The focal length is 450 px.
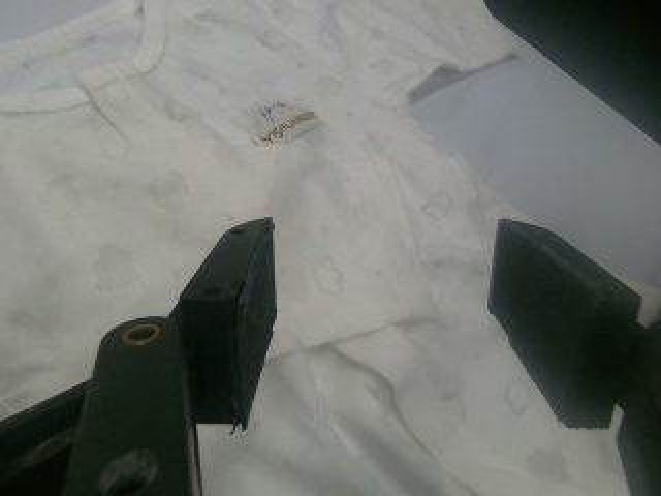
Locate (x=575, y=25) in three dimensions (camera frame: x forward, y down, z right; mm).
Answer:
(357, -180, 199)

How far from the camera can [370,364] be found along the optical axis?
0.544ft

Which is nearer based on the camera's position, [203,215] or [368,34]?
[203,215]

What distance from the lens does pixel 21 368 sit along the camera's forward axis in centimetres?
13.8

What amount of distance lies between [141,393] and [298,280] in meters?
0.125

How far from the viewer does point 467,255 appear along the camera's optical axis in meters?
0.216

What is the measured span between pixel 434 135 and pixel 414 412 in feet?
0.530

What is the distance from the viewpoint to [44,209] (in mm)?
165

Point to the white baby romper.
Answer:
(213, 207)

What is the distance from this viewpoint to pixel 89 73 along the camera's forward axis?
0.199 metres

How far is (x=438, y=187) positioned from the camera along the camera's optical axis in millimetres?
234

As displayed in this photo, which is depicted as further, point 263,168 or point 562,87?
point 562,87

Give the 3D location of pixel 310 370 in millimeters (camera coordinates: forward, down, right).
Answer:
(164, 45, -7)

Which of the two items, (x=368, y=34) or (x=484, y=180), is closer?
(x=484, y=180)

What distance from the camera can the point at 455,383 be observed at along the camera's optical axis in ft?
0.601

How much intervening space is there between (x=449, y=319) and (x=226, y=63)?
6.70 inches

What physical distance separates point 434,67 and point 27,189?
222mm

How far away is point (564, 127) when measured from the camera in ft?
1.022
